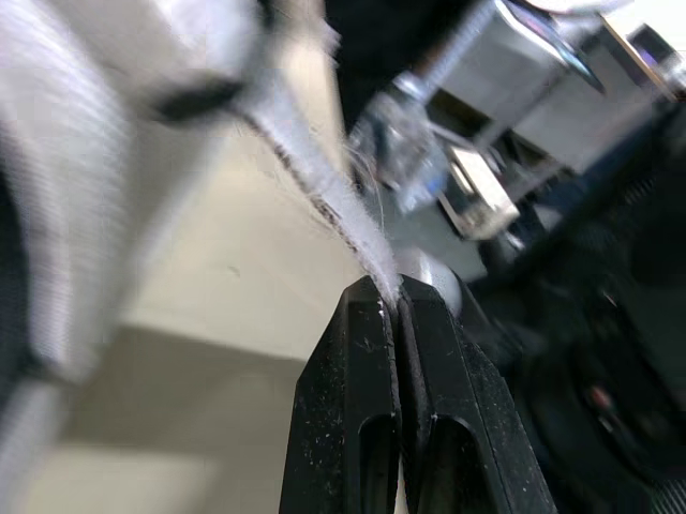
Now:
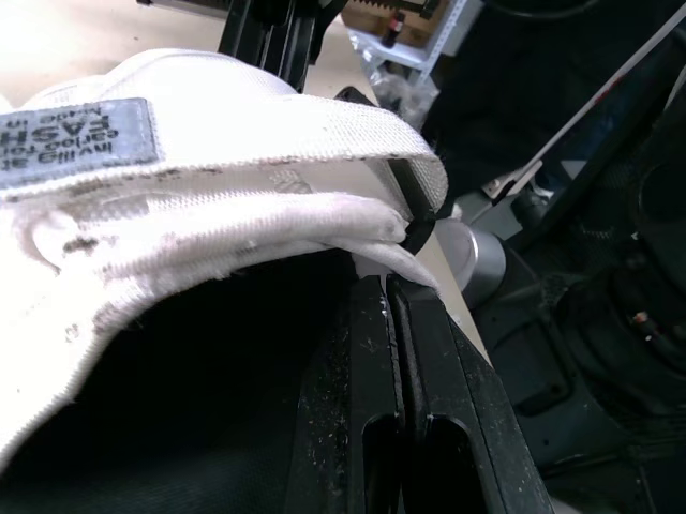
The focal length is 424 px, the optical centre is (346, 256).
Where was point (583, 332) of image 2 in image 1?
[530, 403]
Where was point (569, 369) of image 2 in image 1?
hidden
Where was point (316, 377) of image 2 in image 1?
on the gripper
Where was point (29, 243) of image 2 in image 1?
out of view
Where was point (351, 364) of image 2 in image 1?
on the gripper
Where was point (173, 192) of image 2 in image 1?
out of view
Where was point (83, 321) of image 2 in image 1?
out of view
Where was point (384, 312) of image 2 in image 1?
on the gripper
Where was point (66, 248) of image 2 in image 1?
out of view
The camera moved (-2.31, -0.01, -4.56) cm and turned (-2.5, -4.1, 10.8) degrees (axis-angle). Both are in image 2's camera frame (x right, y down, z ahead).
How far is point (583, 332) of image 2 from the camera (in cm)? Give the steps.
Same point in image 1: (530, 403)
Lens distortion: small
Corrected for the turn = (530, 403) rotated by (2.5, 4.1, -10.8) degrees = (588, 347)
Parallax in y = 347 − 332 = 15 px
Pixels from centre = 347 − 256 = 91 px
Depth = (focal length × move down − pixels from centre × move ahead) ÷ parallax = (424 × (-0.01) − 91 × (-4.56)) ÷ 15 = (-4.24 − (-414.96)) ÷ 15 = 410.72 ÷ 15 = 27.4 cm
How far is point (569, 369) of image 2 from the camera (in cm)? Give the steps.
Same point in image 1: hidden, so can't triangulate
Estimated depth ≈ 26.8 cm
